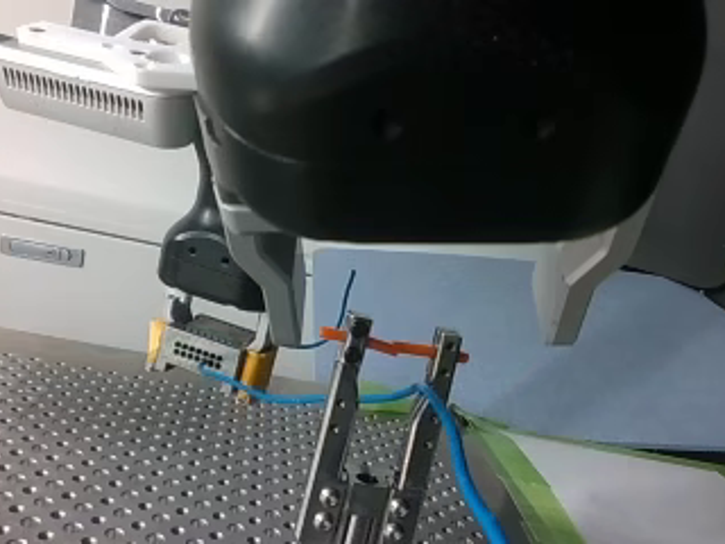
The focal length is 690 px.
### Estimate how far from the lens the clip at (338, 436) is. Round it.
0.18 meters

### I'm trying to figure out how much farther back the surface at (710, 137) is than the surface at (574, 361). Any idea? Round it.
0.24 meters

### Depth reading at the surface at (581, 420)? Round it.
0.74 meters

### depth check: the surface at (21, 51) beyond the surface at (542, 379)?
no

